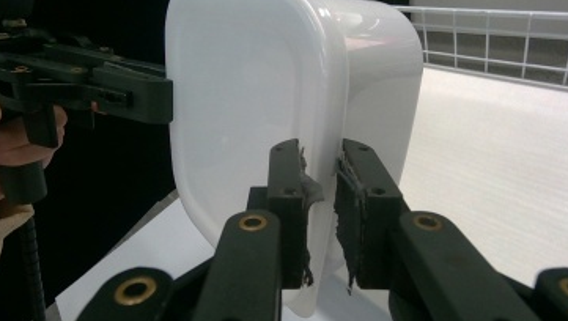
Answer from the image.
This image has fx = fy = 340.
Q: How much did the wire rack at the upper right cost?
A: The photo can't tell me that.
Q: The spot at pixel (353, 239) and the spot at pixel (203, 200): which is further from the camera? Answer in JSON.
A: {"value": "spot at pixel (203, 200)"}
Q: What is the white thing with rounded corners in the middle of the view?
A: It looks like a smooth plastic container or bin tipped on its side.
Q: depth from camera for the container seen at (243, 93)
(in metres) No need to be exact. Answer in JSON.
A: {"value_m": 0.15}
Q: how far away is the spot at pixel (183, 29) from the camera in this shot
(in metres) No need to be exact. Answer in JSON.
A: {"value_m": 0.17}
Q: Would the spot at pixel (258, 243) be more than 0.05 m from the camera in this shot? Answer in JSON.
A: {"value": true}
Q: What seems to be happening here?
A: Two grippers seem to be handling a white plastic object, with one closing around its edge.
